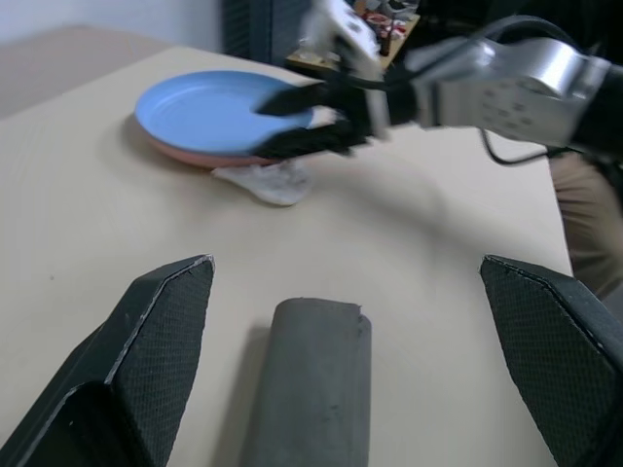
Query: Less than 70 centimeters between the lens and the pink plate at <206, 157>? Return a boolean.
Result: True
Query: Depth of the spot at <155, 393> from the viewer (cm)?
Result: 6.7 centimeters.
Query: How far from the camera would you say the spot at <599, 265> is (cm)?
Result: 82.1 centimeters.
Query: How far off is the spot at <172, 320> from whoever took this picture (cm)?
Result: 7.6 centimeters.
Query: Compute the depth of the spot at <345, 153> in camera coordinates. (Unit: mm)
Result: 339 millimeters.
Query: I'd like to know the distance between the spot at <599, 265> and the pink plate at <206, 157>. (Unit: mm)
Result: 875 millimeters.
